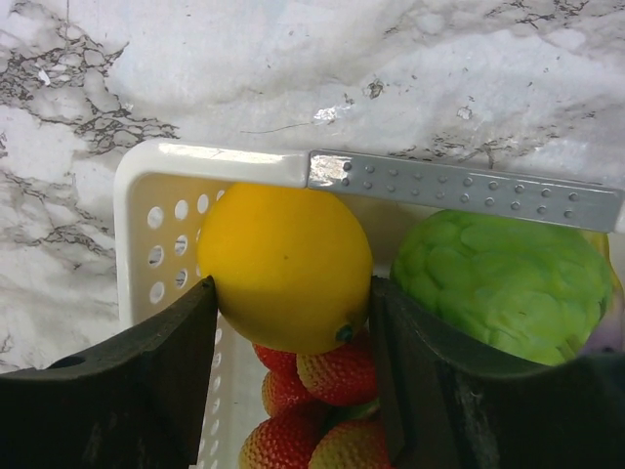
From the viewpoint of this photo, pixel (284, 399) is 0.18 metres away.
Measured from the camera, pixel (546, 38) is 0.16 metres away.
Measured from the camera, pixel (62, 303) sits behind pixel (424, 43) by 0.09 metres.
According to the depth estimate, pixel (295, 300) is 0.13 metres from the camera.
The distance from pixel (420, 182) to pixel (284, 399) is 0.13 metres.
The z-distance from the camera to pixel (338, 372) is 0.15 metres.
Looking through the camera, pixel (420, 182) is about 0.10 metres away.
